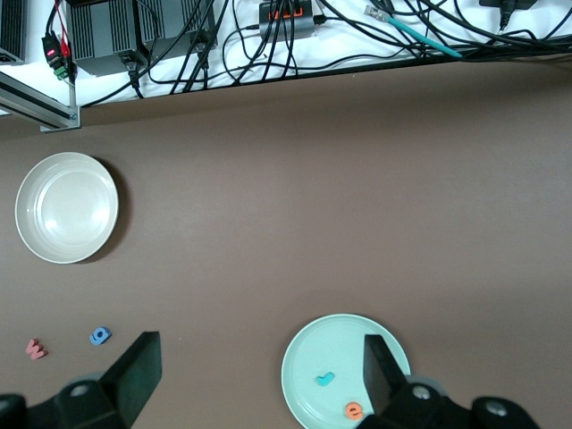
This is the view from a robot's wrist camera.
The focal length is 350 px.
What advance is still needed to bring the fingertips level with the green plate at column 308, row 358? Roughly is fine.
369 millimetres.

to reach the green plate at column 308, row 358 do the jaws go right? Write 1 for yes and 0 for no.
1

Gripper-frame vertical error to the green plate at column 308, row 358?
215 millimetres down.

